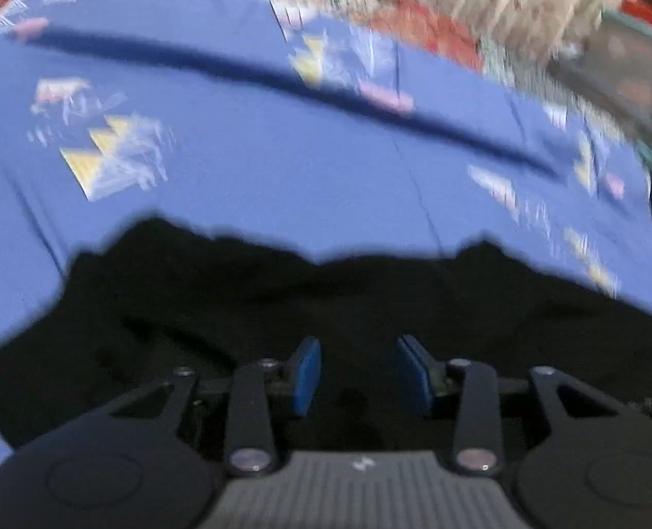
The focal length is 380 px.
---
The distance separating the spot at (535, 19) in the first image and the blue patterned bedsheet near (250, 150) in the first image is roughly 142.1 centimeters.
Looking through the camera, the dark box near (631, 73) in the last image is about 85.4 centimeters away.
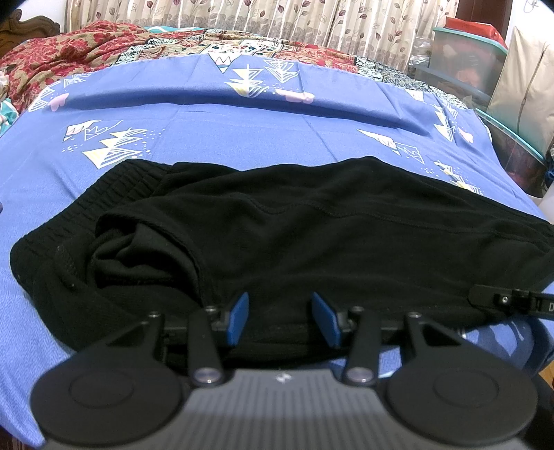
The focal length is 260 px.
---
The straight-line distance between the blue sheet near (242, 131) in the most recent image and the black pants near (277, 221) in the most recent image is 24.7 centimeters.
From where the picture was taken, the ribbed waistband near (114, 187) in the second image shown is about 17.4 centimeters away.
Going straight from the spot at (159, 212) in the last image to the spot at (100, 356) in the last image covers 11.5 centimeters.
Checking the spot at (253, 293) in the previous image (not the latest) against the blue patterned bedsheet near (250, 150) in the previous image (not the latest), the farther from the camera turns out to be the blue patterned bedsheet near (250, 150) in the previous image (not the latest).
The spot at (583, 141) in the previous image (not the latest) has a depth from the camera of 66.8 centimeters.
